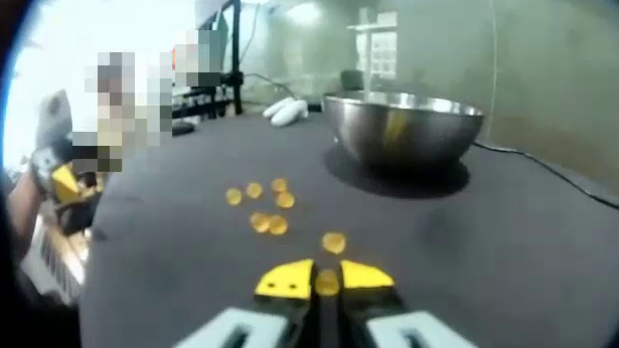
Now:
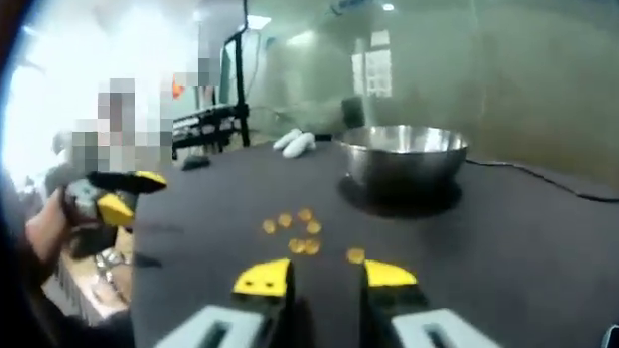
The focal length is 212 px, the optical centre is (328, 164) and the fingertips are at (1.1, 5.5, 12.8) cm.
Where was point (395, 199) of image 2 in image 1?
[389, 175]
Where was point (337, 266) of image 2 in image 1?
[309, 251]
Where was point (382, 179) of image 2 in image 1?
[377, 146]
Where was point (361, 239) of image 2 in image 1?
[343, 219]
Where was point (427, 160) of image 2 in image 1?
[433, 124]
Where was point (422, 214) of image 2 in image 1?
[419, 196]
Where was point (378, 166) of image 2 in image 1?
[374, 127]
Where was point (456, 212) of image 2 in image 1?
[458, 197]
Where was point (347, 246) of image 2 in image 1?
[324, 229]
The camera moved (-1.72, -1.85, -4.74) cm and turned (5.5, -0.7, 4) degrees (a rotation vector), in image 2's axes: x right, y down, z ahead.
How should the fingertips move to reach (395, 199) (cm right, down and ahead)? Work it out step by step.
Match in image 1: (389, 175)
Lens distortion: small
Without the rotation = (389, 175) rotated by (-5.5, 0.7, -4) degrees = (394, 191)
Disparity in y = 191 - 199 = -8 px, too small to triangulate
Estimated depth ≈ 30.1 cm
Right of the camera ≈ 10.0 cm
Down from the camera ≈ 5.2 cm
Offset = (right, down, depth) - fingertips = (10.0, 5.2, 30.1) - (1.1, 5.5, 12.8) = (8.9, -0.3, 17.3) cm
Between the fingers? no
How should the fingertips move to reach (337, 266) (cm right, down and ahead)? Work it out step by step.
Match in image 1: (309, 251)
Lens distortion: too large to triangulate
Estimated depth ≈ 18.3 cm
Right of the camera ≈ 0.9 cm
Down from the camera ≈ 9.6 cm
Offset = (right, down, depth) - fingertips = (0.9, 9.6, 18.3) - (1.1, 5.5, 12.8) = (-0.2, 4.1, 5.5) cm
Between the fingers? no
